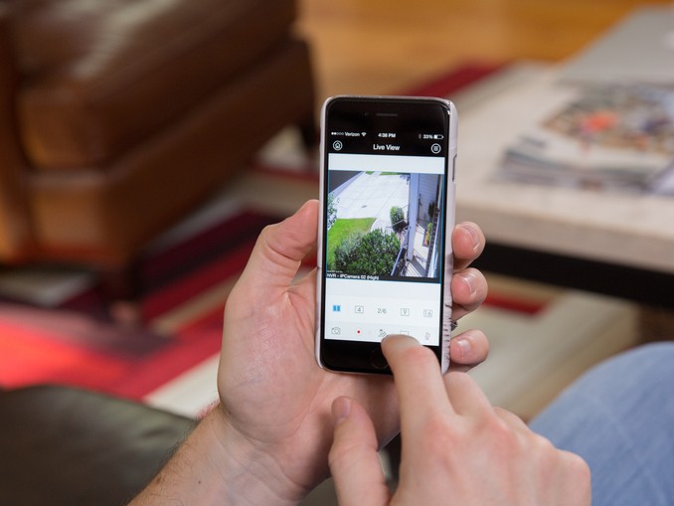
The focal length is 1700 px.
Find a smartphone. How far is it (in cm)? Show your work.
Position in the image: (384, 227)
Edges: (374, 372), (394, 97)
Span in pixels = sqrt((394 - 374)**2 + (372 - 97)**2) = 276 px
Physical span ~ 14.7 cm
Distance from the camera = focal length * physical span / span in pixels = 1700 * 14.7 / 276 = 90.5 cm
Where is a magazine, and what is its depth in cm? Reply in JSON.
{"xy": [616, 135], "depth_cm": 153.3}
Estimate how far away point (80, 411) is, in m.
1.107
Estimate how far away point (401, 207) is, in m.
0.900
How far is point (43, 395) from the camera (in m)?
1.128
